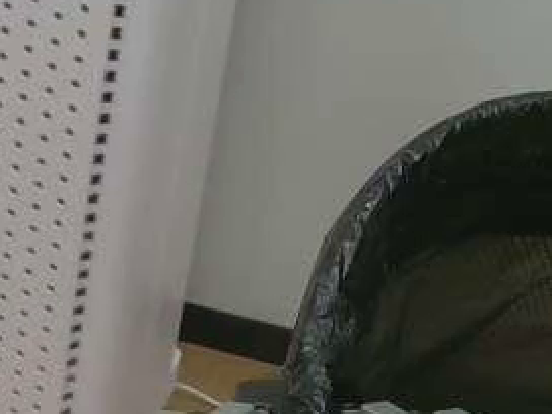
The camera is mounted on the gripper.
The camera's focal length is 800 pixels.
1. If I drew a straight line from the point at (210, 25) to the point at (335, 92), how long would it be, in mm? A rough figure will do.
402 millimeters.
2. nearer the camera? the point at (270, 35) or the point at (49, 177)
The point at (49, 177).
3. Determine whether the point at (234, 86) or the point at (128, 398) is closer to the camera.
The point at (128, 398).
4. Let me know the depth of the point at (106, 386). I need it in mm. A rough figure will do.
592 millimeters.
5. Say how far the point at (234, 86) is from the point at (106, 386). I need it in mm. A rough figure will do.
539 millimeters.
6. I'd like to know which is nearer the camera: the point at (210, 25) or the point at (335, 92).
The point at (210, 25).
